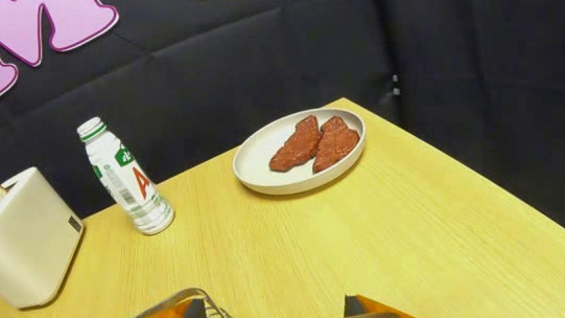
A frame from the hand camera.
<question>How far back from the lens is point [40, 47]?
A. 510 mm B. 262 mm</question>
<answer>A</answer>
<question>Identify whichever of point [227, 176] and point [208, 93] lies farther from the camera.
A. point [227, 176] B. point [208, 93]</question>
<answer>B</answer>
<question>camera to point [367, 217] distance pls
A. 332 mm B. 86 mm C. 169 mm</question>
<answer>A</answer>
<question>Could you figure out which of point [29, 62] and point [357, 214] is farther away?
A. point [357, 214] B. point [29, 62]</question>
<answer>B</answer>
<question>How far off is point [527, 212] from whoever took this picture?
A. 350 mm B. 244 mm</question>
<answer>B</answer>
